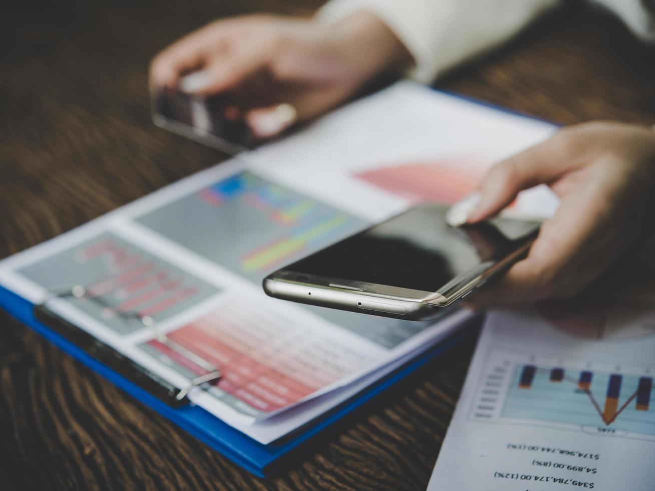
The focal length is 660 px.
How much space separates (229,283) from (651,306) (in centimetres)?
27

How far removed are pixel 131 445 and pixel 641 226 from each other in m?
0.34

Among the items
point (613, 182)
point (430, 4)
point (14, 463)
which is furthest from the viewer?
point (430, 4)

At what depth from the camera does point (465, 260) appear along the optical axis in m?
0.38

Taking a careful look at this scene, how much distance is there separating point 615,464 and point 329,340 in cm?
17

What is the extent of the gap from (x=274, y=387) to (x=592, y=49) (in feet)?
1.98

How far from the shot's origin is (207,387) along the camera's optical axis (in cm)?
37

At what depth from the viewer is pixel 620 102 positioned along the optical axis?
66cm

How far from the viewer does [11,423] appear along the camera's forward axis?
14.6 inches

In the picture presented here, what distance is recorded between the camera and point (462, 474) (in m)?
0.32

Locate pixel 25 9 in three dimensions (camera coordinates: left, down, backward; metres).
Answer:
(0.43, -0.33, -0.93)

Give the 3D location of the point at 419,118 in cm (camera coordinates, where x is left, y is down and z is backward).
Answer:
(-9, -12, -65)

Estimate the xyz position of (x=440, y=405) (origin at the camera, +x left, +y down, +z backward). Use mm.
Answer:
(-63, 89, -370)

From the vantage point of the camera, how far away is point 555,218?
1.34ft

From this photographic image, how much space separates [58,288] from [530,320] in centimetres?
31

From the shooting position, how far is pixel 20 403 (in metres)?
0.38

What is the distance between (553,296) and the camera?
1.36 ft

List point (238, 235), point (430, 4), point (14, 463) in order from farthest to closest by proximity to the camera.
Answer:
point (430, 4) > point (238, 235) > point (14, 463)

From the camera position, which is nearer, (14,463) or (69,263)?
(14,463)

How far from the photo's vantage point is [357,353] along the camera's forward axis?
1.29 feet

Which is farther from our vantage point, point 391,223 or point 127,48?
point 127,48

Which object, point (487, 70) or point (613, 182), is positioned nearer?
point (613, 182)

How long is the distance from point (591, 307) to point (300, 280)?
0.20 m
